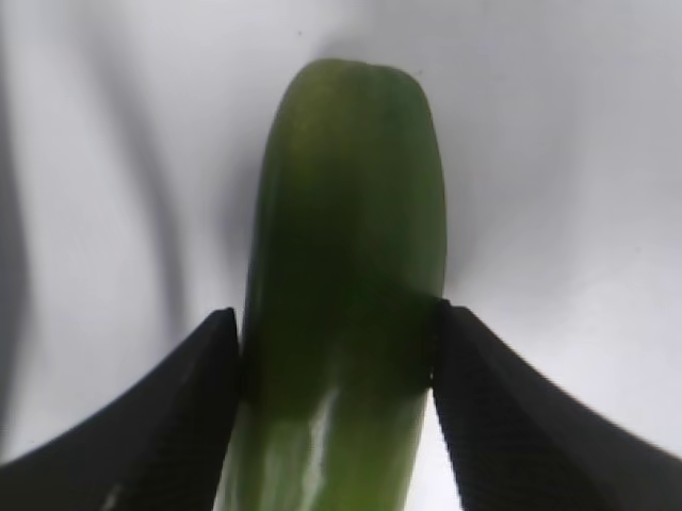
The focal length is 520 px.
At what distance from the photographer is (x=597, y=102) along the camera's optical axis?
0.410 ft

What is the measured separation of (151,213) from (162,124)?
2.6cm

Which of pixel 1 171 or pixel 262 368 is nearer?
pixel 262 368

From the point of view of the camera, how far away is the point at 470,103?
0.428 feet

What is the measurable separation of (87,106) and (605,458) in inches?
5.91

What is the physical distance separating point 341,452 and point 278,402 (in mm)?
17

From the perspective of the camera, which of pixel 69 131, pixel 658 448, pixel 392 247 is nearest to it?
pixel 658 448

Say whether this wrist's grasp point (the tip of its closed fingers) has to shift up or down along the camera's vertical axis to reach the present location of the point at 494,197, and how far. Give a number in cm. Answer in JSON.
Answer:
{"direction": "up", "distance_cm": 3.5}

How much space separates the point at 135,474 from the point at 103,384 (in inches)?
4.80

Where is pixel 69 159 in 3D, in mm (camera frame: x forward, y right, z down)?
(155, -80, -23)

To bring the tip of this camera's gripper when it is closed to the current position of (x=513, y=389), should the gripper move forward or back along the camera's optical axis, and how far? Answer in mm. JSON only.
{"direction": "back", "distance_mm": 38}

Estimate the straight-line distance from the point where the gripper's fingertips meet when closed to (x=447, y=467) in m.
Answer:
0.06

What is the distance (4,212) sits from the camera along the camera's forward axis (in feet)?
0.54

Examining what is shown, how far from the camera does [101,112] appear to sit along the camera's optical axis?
0.15 metres

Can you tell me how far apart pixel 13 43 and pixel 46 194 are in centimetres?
4.4

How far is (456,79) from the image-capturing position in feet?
0.43

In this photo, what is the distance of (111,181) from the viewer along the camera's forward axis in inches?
6.07

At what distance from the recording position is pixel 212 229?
15.1 centimetres

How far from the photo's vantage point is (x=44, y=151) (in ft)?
0.51

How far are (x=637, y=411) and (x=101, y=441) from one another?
0.13m

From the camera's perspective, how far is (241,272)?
0.503ft

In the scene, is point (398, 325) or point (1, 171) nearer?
point (398, 325)

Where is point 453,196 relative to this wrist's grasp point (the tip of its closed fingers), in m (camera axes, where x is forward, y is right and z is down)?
(0.015, 0.030, -0.036)

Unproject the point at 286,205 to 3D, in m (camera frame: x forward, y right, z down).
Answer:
(0.111, -0.012, -0.006)

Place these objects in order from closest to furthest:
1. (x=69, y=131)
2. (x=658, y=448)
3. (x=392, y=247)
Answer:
(x=658, y=448) → (x=392, y=247) → (x=69, y=131)

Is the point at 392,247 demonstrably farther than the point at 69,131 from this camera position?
No

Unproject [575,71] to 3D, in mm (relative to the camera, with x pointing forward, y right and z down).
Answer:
(125, 55, -39)
